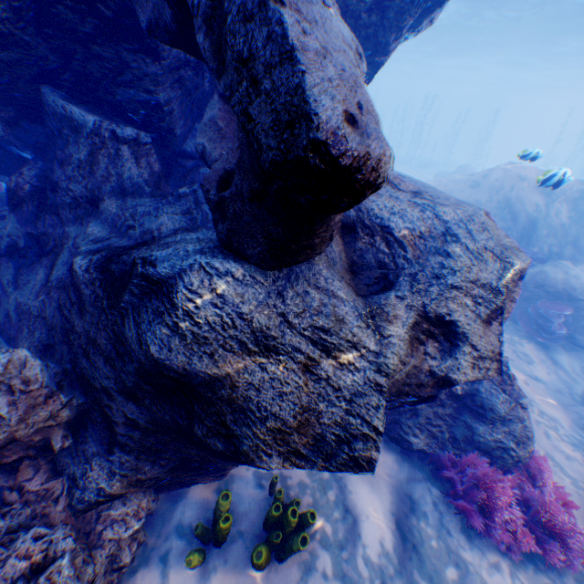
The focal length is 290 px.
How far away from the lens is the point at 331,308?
2.24m

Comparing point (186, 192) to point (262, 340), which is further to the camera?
point (186, 192)

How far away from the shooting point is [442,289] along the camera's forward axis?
2654 mm

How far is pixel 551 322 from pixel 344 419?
369 inches

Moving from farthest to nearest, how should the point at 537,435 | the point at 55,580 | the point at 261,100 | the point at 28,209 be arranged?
the point at 537,435 → the point at 28,209 → the point at 55,580 → the point at 261,100

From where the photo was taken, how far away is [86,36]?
113 inches

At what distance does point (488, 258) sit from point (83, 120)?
460 centimetres

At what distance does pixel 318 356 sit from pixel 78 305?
2211 mm

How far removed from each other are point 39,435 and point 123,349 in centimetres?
105

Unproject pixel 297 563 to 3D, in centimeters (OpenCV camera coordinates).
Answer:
(6, 287, 309)

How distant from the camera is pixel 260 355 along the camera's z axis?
2014 mm

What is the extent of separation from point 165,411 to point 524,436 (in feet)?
15.5

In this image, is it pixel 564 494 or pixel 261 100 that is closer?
pixel 261 100

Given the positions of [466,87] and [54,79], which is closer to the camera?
[54,79]

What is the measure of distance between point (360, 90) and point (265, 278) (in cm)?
121

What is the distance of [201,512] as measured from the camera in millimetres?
3236

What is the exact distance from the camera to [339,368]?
2104 millimetres

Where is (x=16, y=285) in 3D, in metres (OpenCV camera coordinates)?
(-3.60, -0.09, 3.82)

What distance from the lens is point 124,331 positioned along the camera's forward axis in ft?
7.27

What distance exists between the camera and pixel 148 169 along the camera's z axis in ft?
11.7

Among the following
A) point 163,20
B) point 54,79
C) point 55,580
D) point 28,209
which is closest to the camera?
point 55,580

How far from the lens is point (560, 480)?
475 centimetres

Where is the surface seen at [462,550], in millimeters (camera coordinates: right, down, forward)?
(2028, 3083, 3480)
